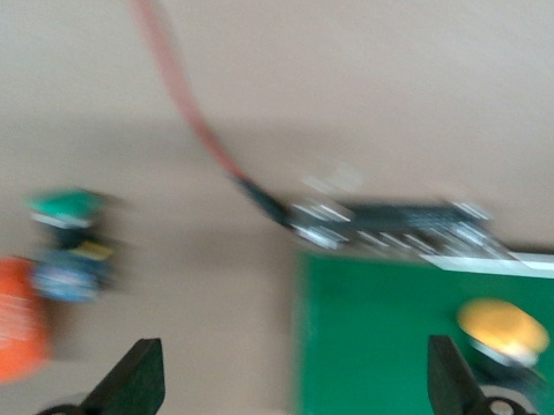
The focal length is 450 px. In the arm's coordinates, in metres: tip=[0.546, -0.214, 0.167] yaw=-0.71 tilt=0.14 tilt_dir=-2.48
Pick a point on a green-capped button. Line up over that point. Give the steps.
Green-capped button: pixel (67, 239)
Going straight down, the gripper lands at: (314, 239)
Error right in the image ~ -0.183 m
Error up in the image ~ -0.015 m
Image right, in the arm's axes = (cos(yaw), sin(yaw)) = (cos(-0.71), sin(-0.71)) = (0.758, -0.652)
Image up, in the arm's axes = (-sin(yaw), cos(yaw)) = (0.652, 0.758)
Move = error right * image right + error up * image up = -0.183 * (0.758, -0.652) + (-0.015) * (0.652, 0.758) = (-0.148, 0.108) m
New position = tip + move = (0.546, -0.214) + (-0.148, 0.108) = (0.398, -0.106) m
Distance to move = sqrt((-0.148)**2 + 0.108**2) = 0.183 m
Lined up before the move (within 0.02 m)? 0.183 >= 0.02, so no
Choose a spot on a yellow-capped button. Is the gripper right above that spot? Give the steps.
Yellow-capped button: pixel (503, 332)
Going straight down, the gripper lands at: (314, 239)
Error right in the image ~ 0.113 m
Error up in the image ~ -0.057 m
Image right, in the arm's axes = (cos(yaw), sin(yaw)) = (cos(-0.71), sin(-0.71)) = (0.758, -0.652)
Image up, in the arm's axes = (-sin(yaw), cos(yaw)) = (0.652, 0.758)
Move = error right * image right + error up * image up = 0.113 * (0.758, -0.652) + (-0.057) * (0.652, 0.758) = (0.048, -0.117) m
New position = tip + move = (0.546, -0.214) + (0.048, -0.117) = (0.594, -0.331) m
Distance to move = sqrt(0.048**2 + (-0.117)**2) = 0.126 m
Lined up (within 0.02 m)? 0.126 >= 0.02, so no
